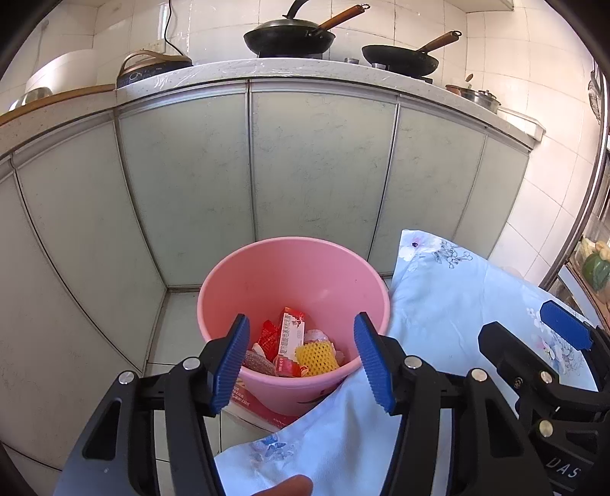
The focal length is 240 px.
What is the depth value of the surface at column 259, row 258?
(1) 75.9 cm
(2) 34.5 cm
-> 2
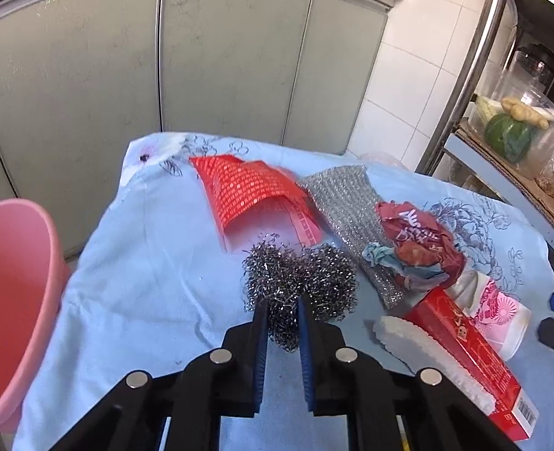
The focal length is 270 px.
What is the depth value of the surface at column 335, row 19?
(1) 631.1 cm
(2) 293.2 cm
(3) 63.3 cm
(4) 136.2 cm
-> 3
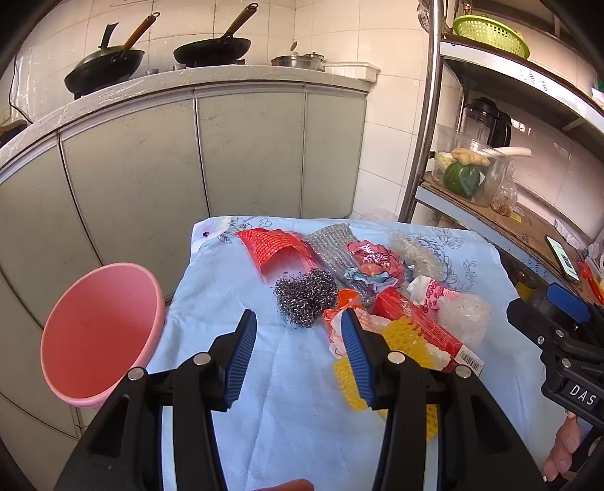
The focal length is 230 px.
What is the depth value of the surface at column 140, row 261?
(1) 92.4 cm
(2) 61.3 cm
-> 2
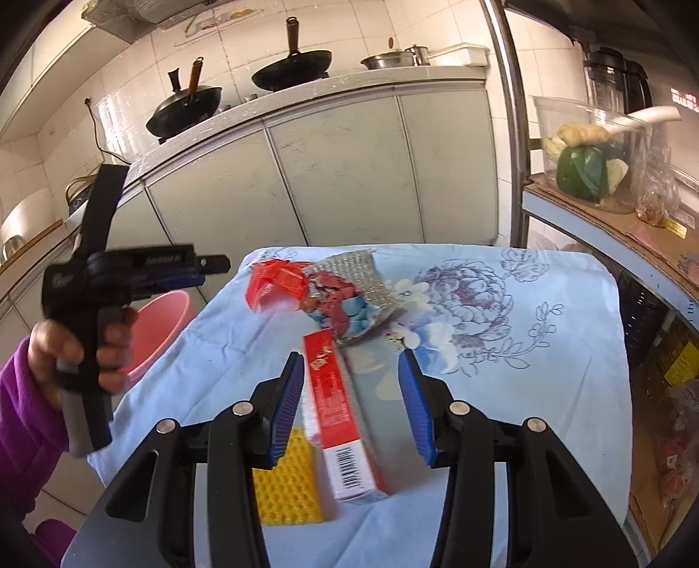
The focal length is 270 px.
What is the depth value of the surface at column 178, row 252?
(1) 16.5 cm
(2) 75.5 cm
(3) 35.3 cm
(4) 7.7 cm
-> 1
